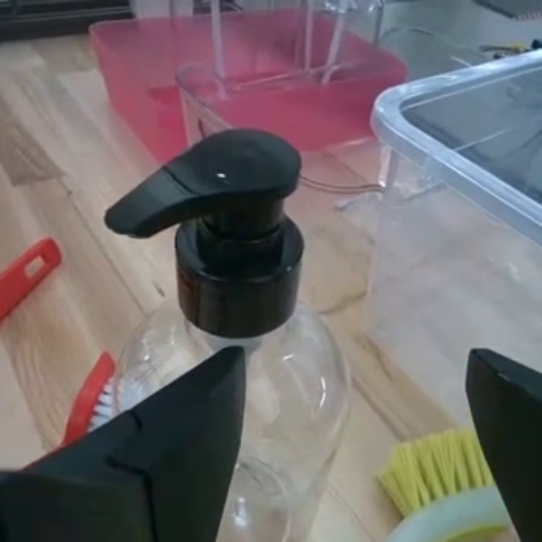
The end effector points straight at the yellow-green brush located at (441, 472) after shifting 1.9 inches to the right and 4.2 inches down.
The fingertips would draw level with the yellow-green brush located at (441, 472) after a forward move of 3.6 inches.
